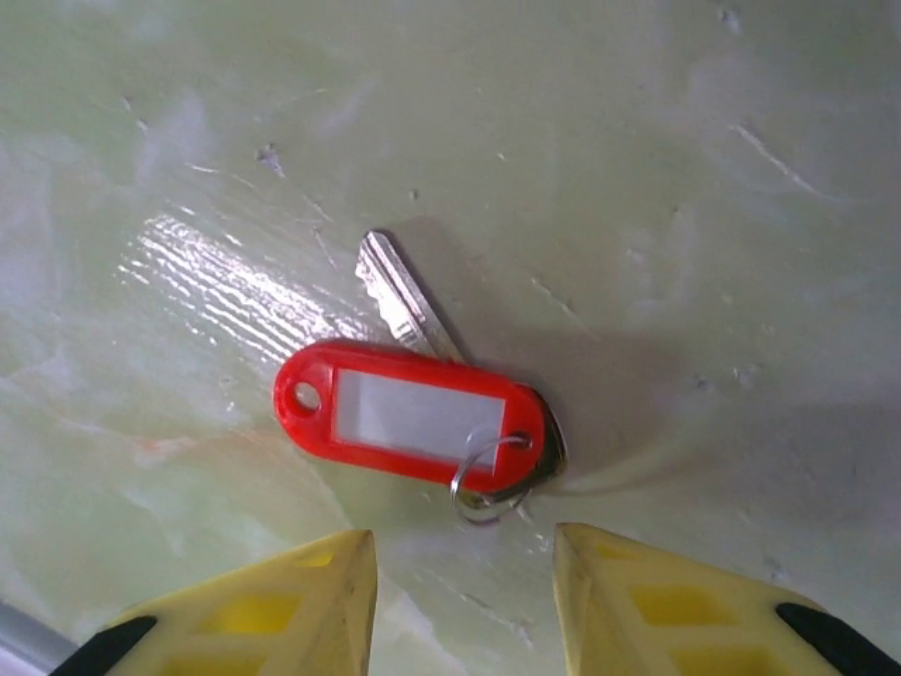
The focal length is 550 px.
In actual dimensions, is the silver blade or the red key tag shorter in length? silver blade
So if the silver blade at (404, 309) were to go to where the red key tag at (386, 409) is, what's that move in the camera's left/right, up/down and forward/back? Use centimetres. 0.4 left; 1.8 down; 0.4 forward
